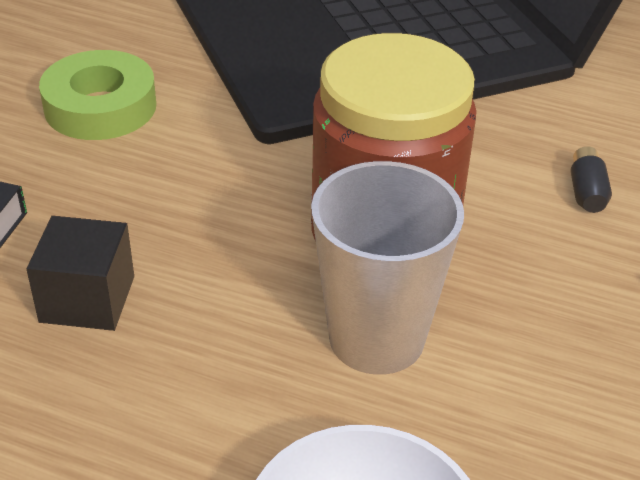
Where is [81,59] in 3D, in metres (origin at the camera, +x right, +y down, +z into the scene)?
(-0.146, -0.111, 0.654)

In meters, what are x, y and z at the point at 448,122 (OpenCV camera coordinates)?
(0.058, -0.053, 0.486)

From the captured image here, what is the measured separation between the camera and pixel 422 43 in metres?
0.520

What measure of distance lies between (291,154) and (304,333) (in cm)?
14.1

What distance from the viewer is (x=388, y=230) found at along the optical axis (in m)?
0.502

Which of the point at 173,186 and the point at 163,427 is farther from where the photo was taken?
the point at 173,186

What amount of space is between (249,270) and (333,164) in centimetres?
7.9

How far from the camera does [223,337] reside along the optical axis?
1.684 feet

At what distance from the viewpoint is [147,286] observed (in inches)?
21.17

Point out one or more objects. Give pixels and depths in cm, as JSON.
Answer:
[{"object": "cup", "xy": [382, 288], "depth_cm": 44.9}]

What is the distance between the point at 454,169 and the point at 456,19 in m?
0.235

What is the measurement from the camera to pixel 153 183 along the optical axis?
59.8 cm

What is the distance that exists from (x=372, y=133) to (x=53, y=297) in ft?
0.552

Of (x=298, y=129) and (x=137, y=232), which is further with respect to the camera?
(x=298, y=129)

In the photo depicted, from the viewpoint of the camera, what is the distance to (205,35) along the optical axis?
27.22 inches

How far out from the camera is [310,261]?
55.4cm

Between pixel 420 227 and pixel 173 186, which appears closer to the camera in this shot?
pixel 420 227

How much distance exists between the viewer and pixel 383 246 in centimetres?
50.7
